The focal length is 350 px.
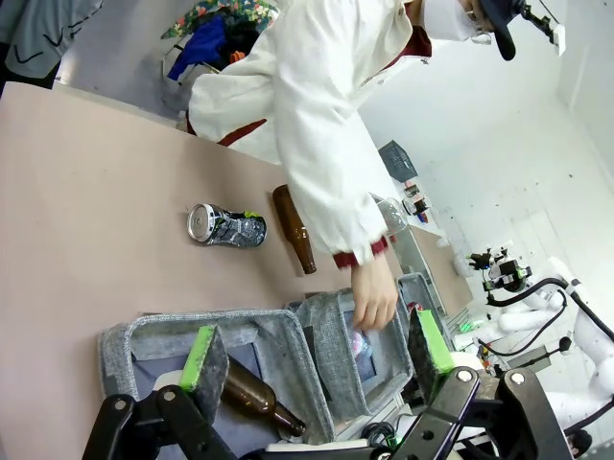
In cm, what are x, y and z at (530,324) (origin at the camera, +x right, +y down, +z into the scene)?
(118.3, 47.3, 154.0)

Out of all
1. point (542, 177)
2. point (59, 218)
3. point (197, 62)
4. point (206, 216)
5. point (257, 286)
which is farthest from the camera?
point (542, 177)

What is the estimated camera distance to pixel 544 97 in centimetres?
277.1

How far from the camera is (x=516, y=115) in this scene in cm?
305.9

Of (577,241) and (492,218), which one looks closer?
(577,241)

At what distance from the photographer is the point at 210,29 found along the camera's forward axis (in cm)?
181.1

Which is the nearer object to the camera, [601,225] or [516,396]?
[516,396]

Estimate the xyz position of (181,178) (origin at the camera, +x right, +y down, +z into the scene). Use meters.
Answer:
(-0.208, -0.094, 0.547)

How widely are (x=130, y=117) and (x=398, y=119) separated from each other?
111.27 inches

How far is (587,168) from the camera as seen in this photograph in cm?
259.4

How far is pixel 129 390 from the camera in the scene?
0.873ft

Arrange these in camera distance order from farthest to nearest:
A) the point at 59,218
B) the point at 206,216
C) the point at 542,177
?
the point at 542,177 → the point at 206,216 → the point at 59,218

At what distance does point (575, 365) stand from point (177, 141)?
11.366 ft

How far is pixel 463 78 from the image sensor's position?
2532 mm

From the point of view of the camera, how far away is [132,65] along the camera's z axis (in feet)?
5.966

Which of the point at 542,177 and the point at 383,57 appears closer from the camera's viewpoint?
the point at 383,57

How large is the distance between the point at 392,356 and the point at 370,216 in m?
0.404

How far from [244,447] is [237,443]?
0.012m

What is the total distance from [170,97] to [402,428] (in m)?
2.188

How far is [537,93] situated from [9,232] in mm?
3851

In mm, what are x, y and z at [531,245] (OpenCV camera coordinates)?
(2181, 101, 2888)

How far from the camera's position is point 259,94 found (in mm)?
640

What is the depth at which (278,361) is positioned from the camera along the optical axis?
0.510 m
